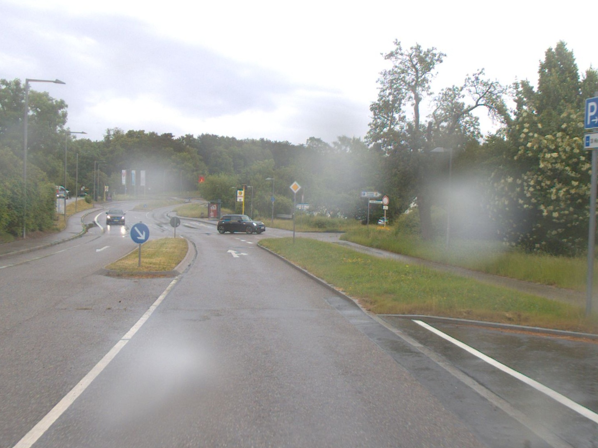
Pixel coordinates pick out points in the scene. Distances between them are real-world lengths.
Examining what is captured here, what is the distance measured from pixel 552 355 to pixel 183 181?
1335 cm

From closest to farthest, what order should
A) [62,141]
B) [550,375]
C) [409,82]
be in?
1. [550,375]
2. [409,82]
3. [62,141]

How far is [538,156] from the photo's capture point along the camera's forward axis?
21.8 meters

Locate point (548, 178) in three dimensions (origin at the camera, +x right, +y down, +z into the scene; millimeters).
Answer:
(7919, -1370, 21735)

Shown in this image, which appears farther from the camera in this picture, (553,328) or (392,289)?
(392,289)

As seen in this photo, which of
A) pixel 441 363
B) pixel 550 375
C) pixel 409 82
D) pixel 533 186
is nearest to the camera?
pixel 550 375

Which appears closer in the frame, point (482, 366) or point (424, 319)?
point (482, 366)

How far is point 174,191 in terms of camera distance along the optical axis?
19.6 metres

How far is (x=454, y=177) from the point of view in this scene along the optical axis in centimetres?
2992

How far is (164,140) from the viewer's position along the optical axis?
63.5ft

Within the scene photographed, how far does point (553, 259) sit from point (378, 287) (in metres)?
8.01

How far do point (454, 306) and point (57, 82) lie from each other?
29.8 metres

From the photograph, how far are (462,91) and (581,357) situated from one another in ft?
82.5

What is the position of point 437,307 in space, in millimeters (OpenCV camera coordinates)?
(2261, 1296, 11103)

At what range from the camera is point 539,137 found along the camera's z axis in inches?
841

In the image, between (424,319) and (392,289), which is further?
(392,289)

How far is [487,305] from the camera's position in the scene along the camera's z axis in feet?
36.1

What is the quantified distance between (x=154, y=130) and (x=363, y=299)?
912 cm

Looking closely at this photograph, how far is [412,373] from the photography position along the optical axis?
710cm

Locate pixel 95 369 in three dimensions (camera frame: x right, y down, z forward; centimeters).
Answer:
(-217, 148, 712)

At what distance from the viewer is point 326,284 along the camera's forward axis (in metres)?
16.3

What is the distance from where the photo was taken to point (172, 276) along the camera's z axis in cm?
1914

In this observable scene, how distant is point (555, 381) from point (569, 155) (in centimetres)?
1625
